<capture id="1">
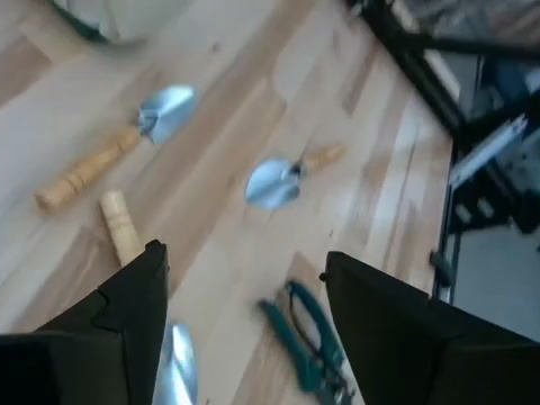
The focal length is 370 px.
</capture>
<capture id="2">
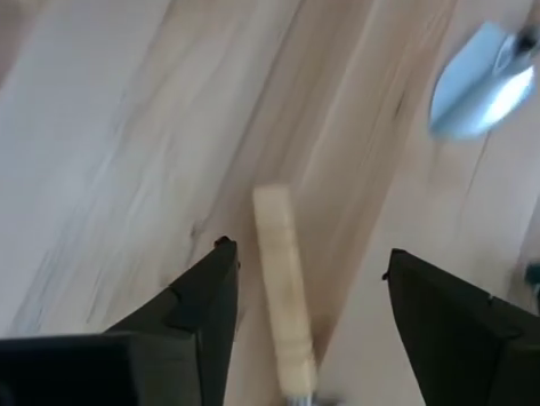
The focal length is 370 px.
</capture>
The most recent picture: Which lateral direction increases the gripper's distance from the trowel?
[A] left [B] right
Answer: [A] left
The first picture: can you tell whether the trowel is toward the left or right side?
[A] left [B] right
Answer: [A] left
